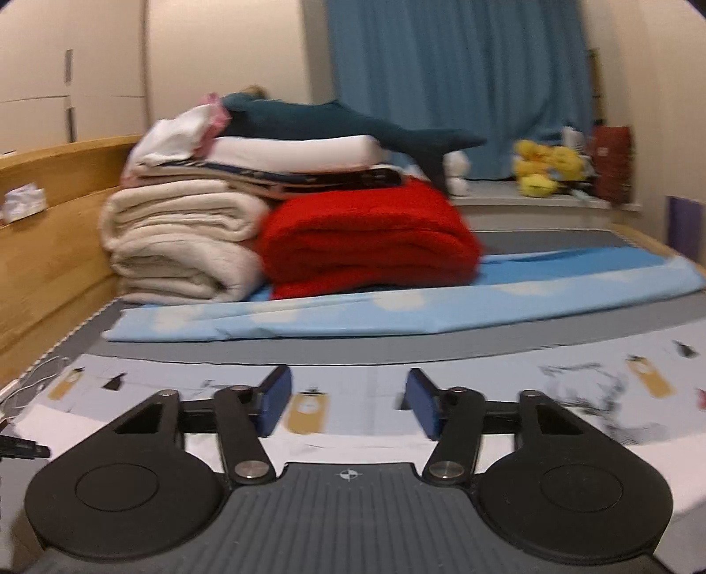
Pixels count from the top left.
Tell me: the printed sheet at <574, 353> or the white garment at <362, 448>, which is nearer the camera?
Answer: The white garment
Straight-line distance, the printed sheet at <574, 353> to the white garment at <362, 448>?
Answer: Around 43.1 centimeters
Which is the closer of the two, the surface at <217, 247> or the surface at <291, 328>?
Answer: The surface at <291, 328>
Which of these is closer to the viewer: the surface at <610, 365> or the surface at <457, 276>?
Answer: The surface at <610, 365>
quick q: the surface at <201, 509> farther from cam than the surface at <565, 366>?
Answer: Nope
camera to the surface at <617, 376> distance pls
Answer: Around 43.0 centimeters
